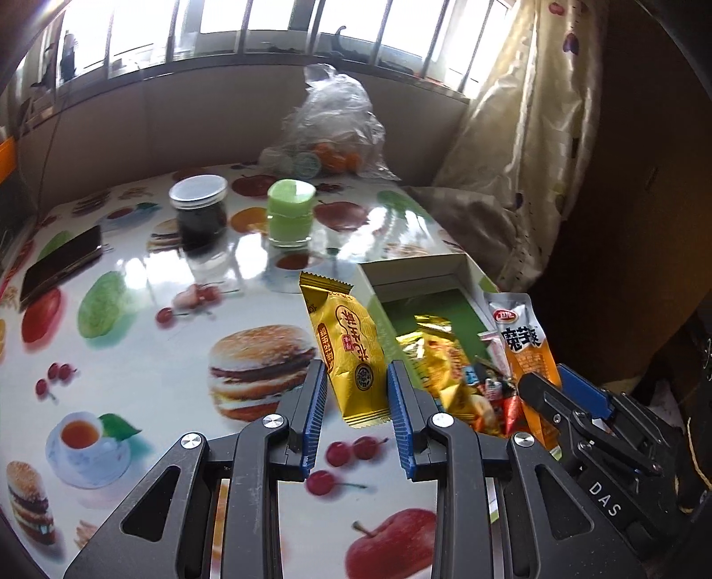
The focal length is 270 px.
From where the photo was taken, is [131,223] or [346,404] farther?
[131,223]

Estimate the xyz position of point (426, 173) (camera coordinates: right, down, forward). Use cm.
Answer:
(19.8, -34.3, 67.4)

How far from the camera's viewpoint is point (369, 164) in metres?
0.408

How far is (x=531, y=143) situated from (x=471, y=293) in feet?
1.525

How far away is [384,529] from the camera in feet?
0.451

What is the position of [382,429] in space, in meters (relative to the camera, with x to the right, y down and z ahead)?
(0.022, 0.098, 0.190)

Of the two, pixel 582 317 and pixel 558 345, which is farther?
pixel 558 345

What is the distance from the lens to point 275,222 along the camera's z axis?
279 mm

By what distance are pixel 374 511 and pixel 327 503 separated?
0.033m

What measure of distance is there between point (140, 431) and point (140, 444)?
0.034 feet

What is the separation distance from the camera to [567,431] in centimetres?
9.1

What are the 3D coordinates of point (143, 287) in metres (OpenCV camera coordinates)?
(-0.217, -0.012, 0.222)

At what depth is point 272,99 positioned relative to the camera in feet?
1.327

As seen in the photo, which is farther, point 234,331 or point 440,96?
point 440,96

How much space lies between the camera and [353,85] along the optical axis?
32.2 cm

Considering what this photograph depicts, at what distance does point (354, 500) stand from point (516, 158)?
0.681 meters

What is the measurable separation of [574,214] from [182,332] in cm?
91.4

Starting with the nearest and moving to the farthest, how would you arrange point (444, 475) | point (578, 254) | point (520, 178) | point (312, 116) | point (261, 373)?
1. point (444, 475)
2. point (261, 373)
3. point (312, 116)
4. point (520, 178)
5. point (578, 254)

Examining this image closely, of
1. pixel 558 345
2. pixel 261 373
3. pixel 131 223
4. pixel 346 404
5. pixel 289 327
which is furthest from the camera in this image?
pixel 558 345

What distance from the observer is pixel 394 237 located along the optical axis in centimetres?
35.9

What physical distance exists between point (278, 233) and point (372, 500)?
0.878 ft

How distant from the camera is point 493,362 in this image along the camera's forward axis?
0.239m

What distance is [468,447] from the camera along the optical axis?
0.063 metres
